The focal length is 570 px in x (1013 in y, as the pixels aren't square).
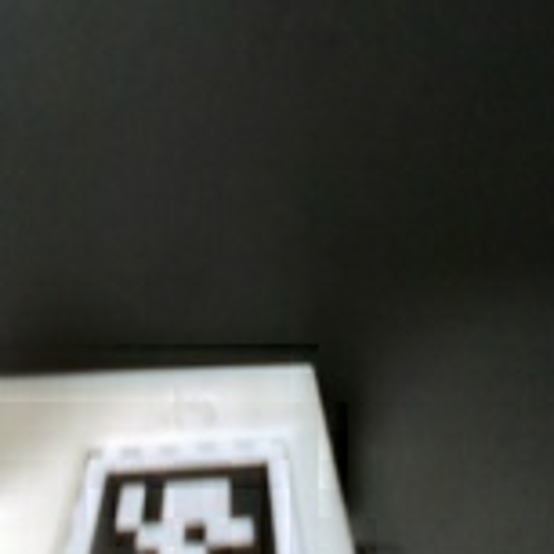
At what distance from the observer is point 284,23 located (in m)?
0.081

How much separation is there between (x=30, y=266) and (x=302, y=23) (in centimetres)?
4.5

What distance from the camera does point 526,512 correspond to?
95 millimetres

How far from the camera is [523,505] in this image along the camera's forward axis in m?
0.095

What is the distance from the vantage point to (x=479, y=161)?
0.085m

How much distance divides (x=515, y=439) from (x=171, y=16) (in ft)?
0.210

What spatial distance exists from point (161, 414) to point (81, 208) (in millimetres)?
22

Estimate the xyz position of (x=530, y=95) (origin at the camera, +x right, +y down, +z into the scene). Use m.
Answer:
(0.036, -0.014, 0.084)

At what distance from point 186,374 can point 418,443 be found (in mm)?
37

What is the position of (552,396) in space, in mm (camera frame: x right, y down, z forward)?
(42, 10, 92)

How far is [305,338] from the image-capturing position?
8.9 cm

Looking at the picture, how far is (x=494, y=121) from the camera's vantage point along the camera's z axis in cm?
8.4

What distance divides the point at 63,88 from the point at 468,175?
0.059 metres

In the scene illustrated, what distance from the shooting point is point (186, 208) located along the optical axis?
85mm

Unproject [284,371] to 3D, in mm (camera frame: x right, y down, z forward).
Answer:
(1, 8, 87)

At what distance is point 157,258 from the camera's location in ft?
0.281

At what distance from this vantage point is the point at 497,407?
92 mm
